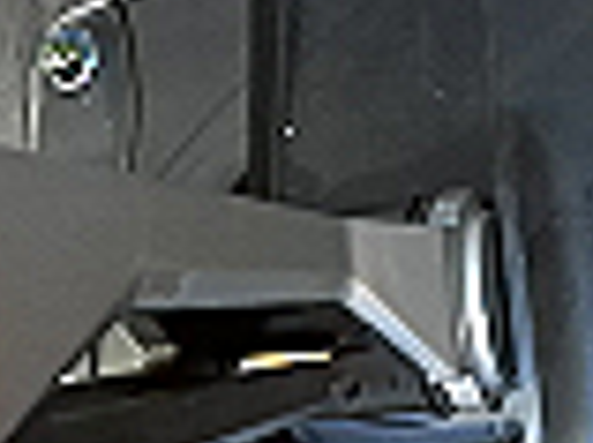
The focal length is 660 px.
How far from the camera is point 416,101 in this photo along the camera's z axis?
0.488m

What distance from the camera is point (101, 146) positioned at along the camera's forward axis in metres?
0.594

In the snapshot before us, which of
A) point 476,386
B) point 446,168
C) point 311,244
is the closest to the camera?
point 311,244

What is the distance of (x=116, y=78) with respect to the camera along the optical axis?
598 millimetres

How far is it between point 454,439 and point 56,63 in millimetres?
472

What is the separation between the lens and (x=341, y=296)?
0.843 ft

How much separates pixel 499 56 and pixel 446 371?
0.231 m

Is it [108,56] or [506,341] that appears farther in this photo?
[108,56]

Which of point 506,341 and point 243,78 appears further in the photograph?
point 243,78

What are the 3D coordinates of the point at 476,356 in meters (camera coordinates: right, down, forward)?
(0.093, 0.069, 0.325)

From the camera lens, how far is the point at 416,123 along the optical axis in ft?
1.586

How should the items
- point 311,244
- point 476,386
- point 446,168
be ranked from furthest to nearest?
point 446,168 → point 476,386 → point 311,244

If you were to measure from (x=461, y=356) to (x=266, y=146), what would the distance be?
0.268m

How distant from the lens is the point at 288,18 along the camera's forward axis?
0.571m

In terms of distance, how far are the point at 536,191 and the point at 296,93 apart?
0.742 feet

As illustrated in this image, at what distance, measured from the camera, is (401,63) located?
1.650 feet

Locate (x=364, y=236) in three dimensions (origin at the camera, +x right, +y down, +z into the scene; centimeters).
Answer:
(2.8, 0.6, 26.5)

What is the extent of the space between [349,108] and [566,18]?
17.5cm

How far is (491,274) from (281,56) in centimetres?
29.4

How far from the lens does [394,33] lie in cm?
51.5

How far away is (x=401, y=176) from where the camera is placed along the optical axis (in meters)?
0.479

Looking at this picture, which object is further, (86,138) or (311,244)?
(86,138)

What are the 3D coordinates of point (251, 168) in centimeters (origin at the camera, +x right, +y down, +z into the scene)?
(-3.3, -4.0, 51.7)
